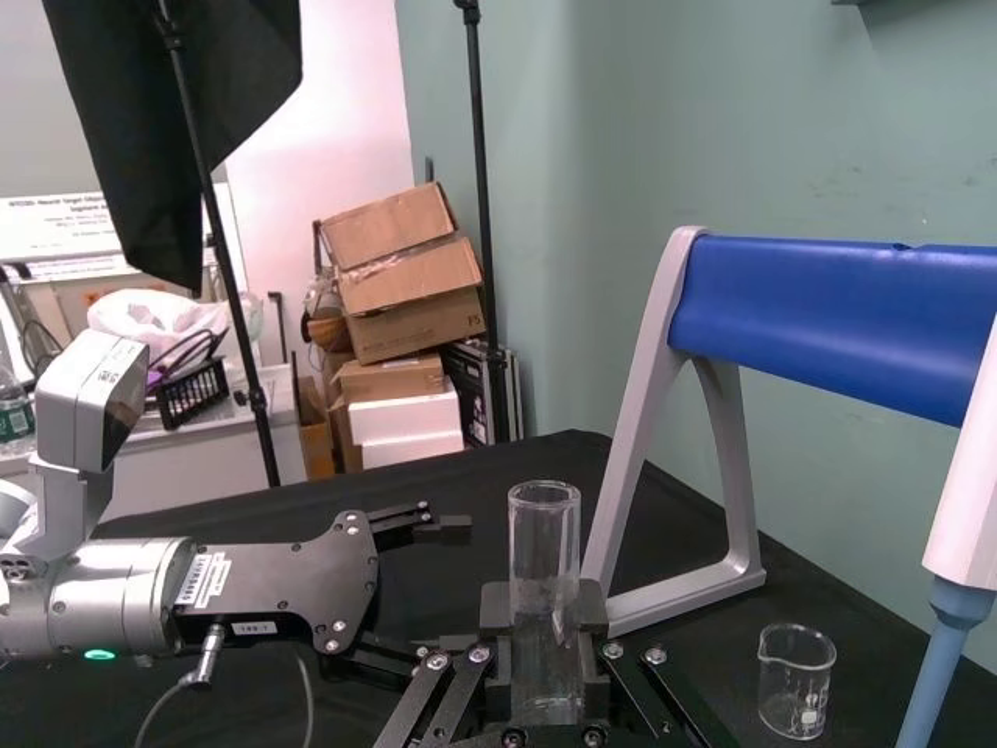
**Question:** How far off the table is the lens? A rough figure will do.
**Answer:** 29 centimetres

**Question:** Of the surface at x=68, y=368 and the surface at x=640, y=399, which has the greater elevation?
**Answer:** The surface at x=68, y=368

